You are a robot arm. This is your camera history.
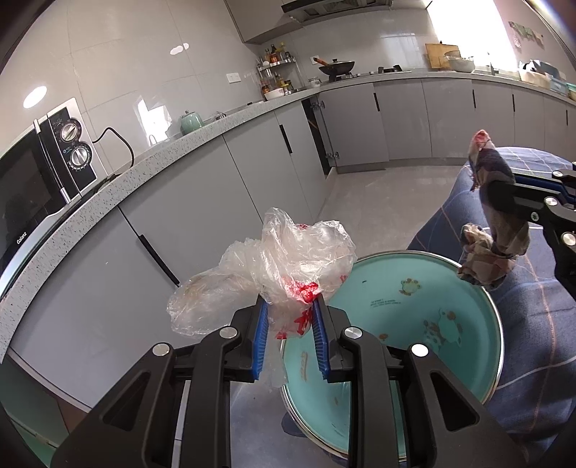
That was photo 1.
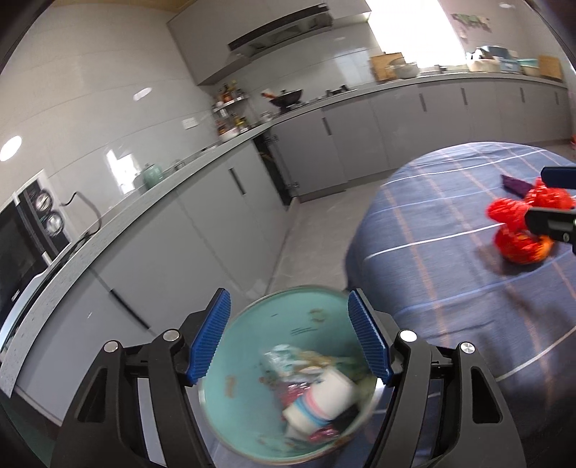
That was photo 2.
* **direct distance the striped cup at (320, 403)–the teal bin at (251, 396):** 119 mm
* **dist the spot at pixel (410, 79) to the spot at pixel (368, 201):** 1065 mm
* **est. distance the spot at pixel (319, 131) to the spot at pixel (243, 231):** 1078 mm
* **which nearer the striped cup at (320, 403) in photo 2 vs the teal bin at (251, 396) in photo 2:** the striped cup
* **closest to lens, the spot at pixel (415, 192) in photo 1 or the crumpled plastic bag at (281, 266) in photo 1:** the crumpled plastic bag at (281, 266) in photo 1
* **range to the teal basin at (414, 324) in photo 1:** 271 mm
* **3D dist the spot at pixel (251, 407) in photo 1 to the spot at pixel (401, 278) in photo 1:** 708 mm
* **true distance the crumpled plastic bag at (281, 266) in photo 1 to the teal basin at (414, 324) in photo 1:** 273 mm
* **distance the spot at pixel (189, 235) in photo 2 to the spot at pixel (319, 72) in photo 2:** 2011 mm
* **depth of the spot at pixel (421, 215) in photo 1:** 1141 mm
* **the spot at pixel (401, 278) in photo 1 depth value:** 255 mm
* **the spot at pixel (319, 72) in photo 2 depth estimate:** 1731 mm
